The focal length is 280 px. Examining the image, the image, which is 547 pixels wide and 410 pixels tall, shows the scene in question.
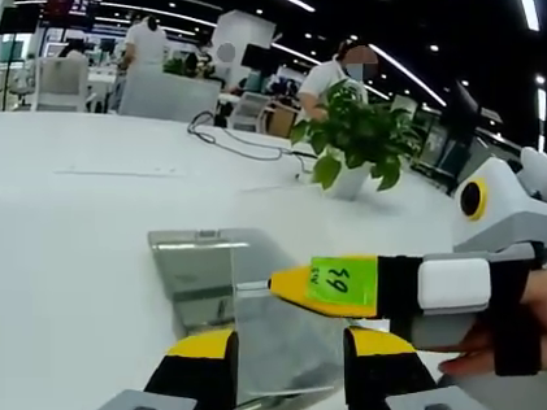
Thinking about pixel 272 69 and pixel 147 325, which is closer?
pixel 147 325

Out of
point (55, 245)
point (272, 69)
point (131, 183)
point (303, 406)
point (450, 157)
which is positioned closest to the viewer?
point (303, 406)

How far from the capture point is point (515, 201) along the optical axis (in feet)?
0.339

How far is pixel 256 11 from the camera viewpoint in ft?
15.256

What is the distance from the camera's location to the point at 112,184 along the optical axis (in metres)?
0.440

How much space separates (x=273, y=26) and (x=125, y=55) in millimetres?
4203

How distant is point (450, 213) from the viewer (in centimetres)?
110.9

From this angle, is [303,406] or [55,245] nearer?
[303,406]

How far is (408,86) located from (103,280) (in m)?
6.171

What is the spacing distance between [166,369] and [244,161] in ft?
2.464

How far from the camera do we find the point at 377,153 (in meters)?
0.659

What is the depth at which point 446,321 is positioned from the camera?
0.095 m

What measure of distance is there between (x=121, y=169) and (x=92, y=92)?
2.187 m

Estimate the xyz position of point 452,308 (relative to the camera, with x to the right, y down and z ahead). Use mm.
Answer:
(70, 40, 85)

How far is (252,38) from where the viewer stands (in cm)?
492.8

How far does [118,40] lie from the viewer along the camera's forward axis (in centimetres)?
438.7

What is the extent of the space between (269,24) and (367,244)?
585.2 centimetres

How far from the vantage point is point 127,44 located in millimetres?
1735

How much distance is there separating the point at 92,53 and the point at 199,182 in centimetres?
611.7

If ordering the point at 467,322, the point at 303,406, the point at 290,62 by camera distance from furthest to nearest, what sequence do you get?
1. the point at 290,62
2. the point at 303,406
3. the point at 467,322

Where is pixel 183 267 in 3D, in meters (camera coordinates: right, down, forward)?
(-0.097, 0.067, 0.278)

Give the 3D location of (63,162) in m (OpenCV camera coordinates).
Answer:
(-0.447, -0.091, 0.449)
